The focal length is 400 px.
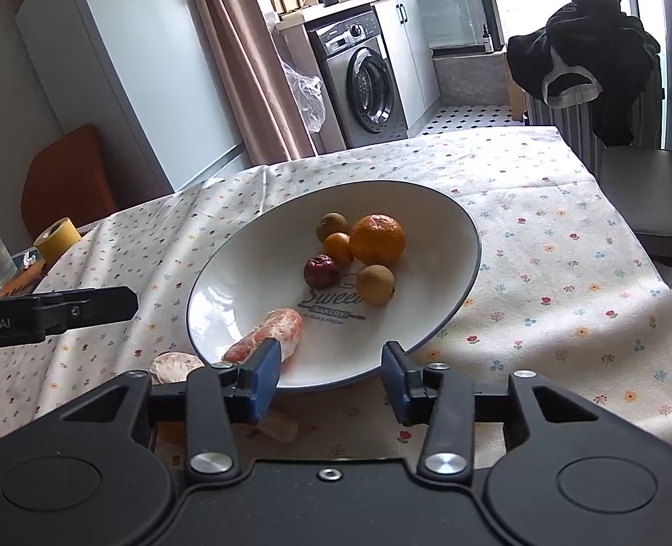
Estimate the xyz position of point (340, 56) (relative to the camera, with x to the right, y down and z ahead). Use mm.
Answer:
(22, -965, 1597)

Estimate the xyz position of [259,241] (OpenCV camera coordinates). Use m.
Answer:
(-0.067, -0.027, 0.341)

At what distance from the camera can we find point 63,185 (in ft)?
3.461

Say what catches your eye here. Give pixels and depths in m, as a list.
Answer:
- plate (264,242): 0.342 m

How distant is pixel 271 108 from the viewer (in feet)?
4.133

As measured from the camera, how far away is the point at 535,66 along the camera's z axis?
0.911 meters

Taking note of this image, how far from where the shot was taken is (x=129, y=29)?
2.767 ft

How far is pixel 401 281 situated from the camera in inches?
11.22

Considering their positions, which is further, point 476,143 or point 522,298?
point 476,143

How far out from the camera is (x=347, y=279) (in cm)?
30.6

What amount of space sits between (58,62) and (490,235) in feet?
4.454

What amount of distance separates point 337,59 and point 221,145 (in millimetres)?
754

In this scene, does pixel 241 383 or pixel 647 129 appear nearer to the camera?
pixel 241 383

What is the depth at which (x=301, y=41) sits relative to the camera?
1443 mm

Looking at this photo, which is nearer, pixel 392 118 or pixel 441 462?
pixel 441 462

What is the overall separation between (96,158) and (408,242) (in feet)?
3.628

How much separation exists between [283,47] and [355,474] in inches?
65.13

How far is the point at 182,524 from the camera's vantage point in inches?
1.71
